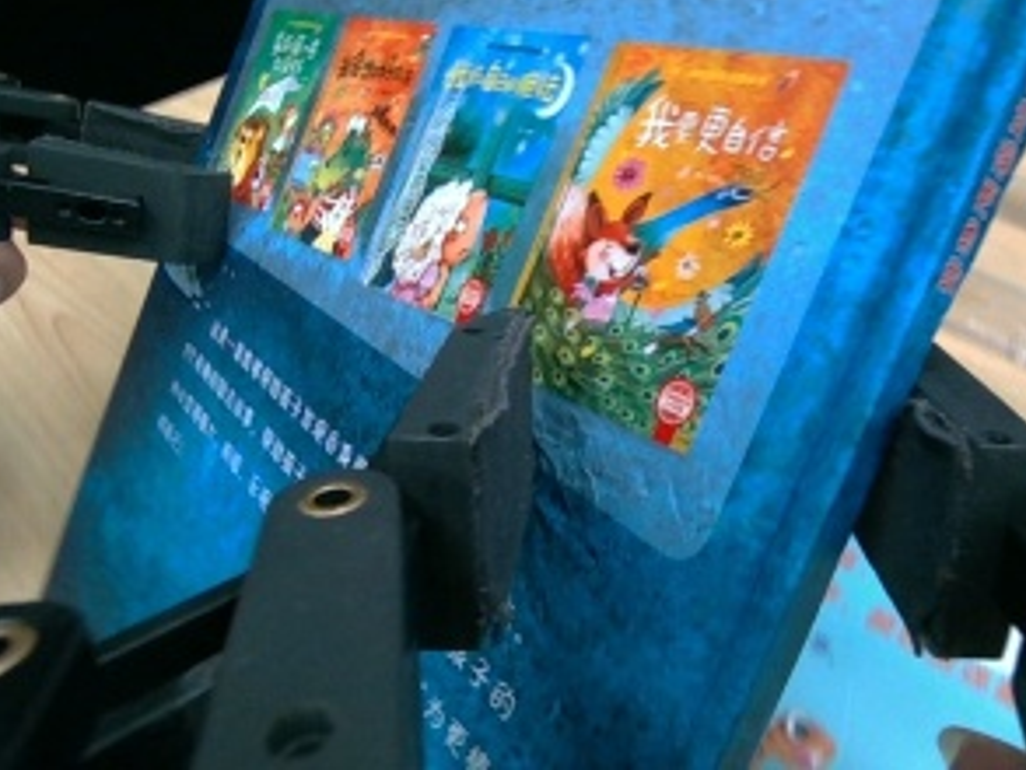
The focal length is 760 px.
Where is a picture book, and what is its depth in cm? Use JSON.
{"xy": [369, 92], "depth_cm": 17.1}
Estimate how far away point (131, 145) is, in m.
0.219
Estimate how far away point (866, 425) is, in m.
0.079
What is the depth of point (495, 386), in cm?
8.0
